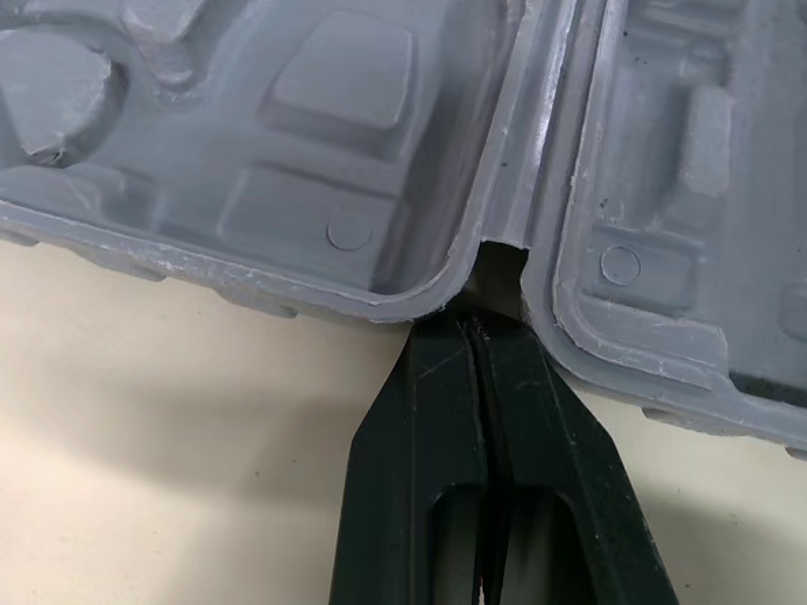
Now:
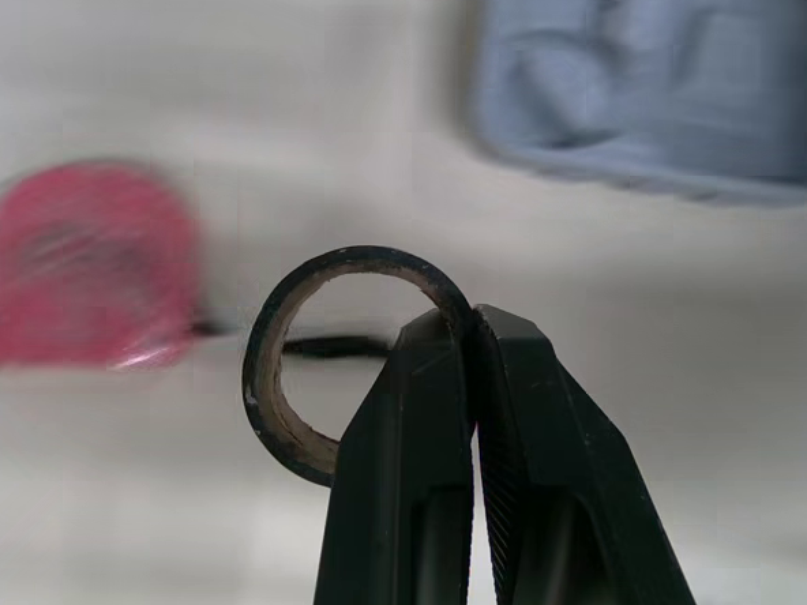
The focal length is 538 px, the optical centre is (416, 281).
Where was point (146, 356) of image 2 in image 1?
out of view
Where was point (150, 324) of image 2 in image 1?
out of view
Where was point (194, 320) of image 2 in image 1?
out of view
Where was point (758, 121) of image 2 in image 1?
[661, 275]
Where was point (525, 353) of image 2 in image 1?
on the gripper
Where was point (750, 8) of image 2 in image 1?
[675, 98]
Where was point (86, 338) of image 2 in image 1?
out of view
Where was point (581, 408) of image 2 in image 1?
on the gripper
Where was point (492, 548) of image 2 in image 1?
on the gripper
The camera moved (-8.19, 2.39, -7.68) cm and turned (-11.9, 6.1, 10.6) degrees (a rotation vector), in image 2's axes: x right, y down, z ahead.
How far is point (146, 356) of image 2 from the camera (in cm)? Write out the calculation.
Match in image 1: out of view, so can't triangulate
Depth by eye: about 14.5 cm
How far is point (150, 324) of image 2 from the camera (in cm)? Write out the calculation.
Match in image 1: out of view, so can't triangulate
Depth by eye: about 14.0 cm
